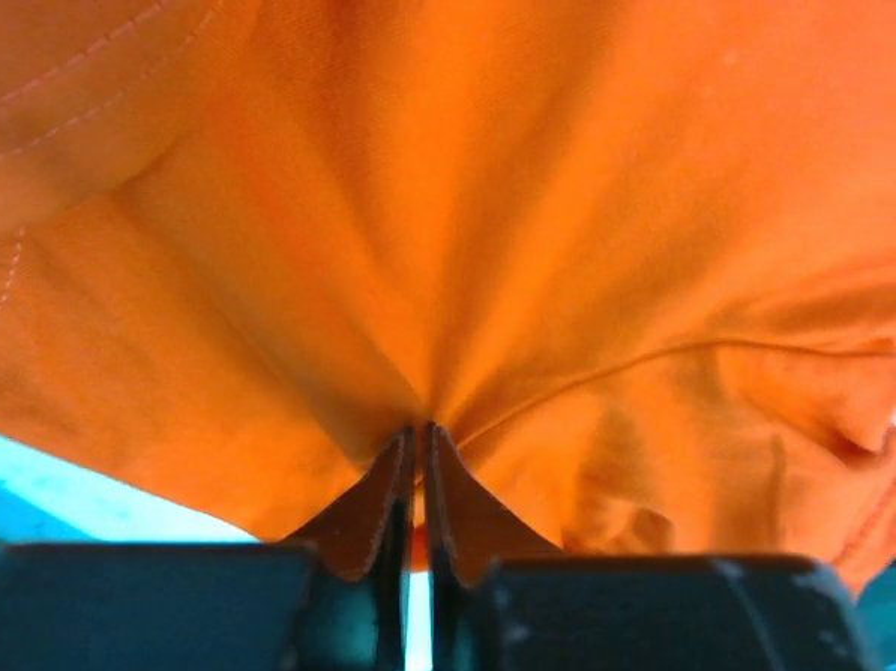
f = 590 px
Operator: Left or right: where is the orange shirt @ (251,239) relative to the jaws?
Robot: Left
Operator: What distance along the pointing axis separates the jaws from the orange shirt?
Robot: 0.8 cm
